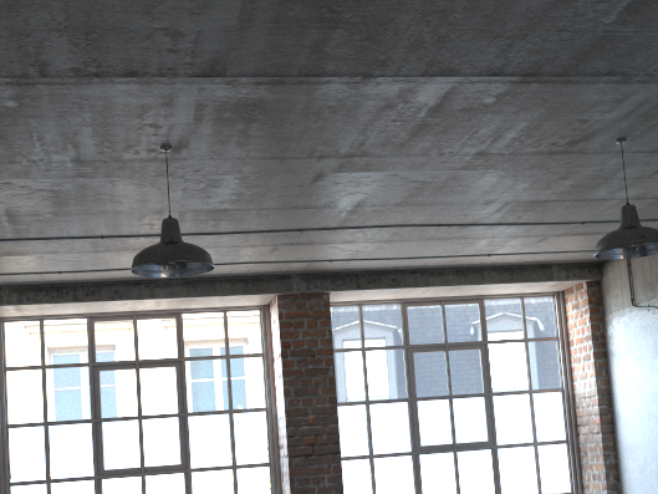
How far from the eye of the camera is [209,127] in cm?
642

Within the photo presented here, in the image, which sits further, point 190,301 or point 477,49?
point 190,301

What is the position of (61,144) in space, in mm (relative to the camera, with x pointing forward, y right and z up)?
(6562, -1558, 590)

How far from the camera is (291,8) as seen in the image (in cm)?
367

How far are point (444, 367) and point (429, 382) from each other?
9.8 inches

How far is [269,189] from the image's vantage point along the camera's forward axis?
794cm

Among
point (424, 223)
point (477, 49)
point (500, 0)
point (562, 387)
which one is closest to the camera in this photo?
point (500, 0)

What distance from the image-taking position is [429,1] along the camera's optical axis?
369 cm

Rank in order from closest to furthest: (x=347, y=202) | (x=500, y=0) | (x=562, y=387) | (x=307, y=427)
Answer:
(x=500, y=0) → (x=347, y=202) → (x=307, y=427) → (x=562, y=387)

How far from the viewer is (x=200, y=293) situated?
445 inches

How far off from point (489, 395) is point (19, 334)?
5211 mm

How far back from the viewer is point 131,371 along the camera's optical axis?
11.9 meters

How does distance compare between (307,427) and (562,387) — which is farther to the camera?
(562,387)

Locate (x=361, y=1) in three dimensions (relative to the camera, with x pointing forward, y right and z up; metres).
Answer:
(3.66, 0.11, 0.79)

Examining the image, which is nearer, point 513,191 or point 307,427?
point 513,191

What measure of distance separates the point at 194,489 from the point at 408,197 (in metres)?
4.88

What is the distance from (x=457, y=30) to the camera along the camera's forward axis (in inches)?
155

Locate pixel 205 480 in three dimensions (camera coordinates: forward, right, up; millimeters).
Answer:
(11771, -1325, -2514)

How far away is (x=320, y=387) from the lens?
11.4m

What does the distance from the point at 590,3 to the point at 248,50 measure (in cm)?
120

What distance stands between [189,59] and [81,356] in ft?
27.1

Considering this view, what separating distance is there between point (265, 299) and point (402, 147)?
4931mm

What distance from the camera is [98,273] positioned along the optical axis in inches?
420
